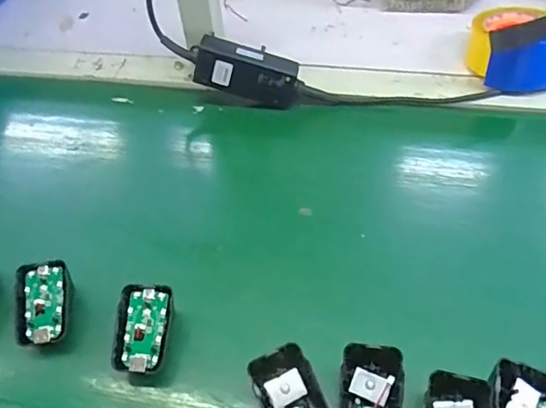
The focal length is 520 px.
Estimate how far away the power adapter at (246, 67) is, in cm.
59.3
